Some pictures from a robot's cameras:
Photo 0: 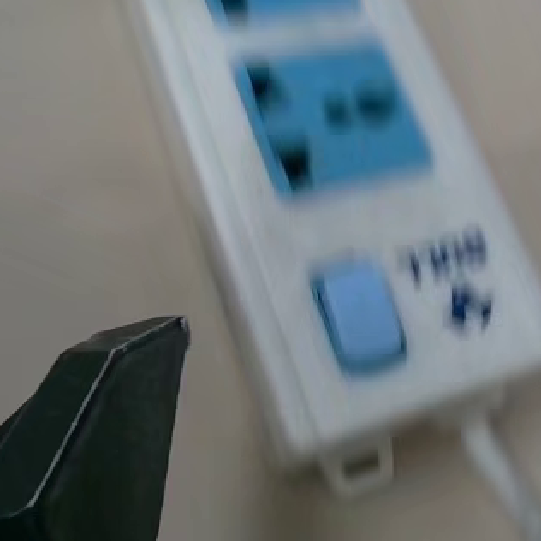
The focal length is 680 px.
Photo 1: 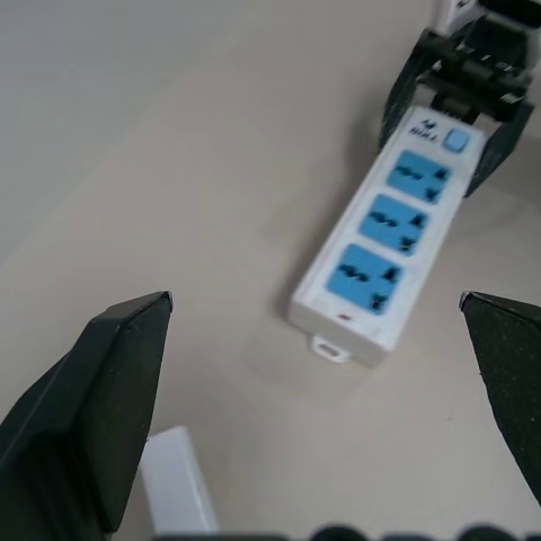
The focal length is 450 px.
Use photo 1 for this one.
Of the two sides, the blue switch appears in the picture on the right.
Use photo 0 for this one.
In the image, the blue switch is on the right.
